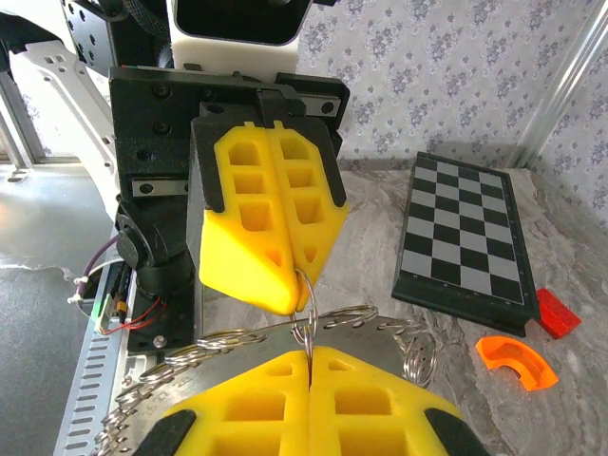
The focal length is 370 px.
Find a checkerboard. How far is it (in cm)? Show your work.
Pixel: (463, 252)
Edge pixels: (403, 226), (526, 257)
Span in pixels = sqrt((526 - 403)**2 + (257 - 226)**2) = 127 px
Physical span ~ 18.2 cm
Distance = focal length * physical span / span in pixels = 370 * 18.2 / 127 = 53.0 cm
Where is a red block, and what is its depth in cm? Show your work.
Pixel: (558, 320)
Edge pixels: (541, 325), (561, 303)
Span in pixels = sqrt((561 - 541)**2 + (325 - 303)**2) = 30 px
Physical span ~ 3.9 cm
Distance = focal length * physical span / span in pixels = 370 * 3.9 / 30 = 48.1 cm
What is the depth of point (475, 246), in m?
0.54
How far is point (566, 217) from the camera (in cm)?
70.2
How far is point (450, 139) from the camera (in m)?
0.81
